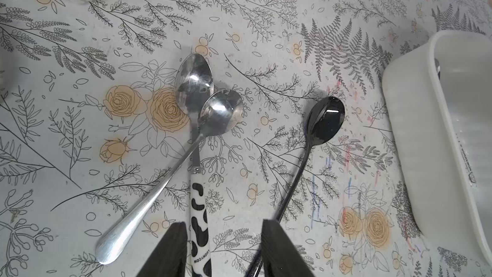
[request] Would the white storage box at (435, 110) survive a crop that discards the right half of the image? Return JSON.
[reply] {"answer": "no"}
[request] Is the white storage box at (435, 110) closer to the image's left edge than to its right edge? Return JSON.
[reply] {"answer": "no"}
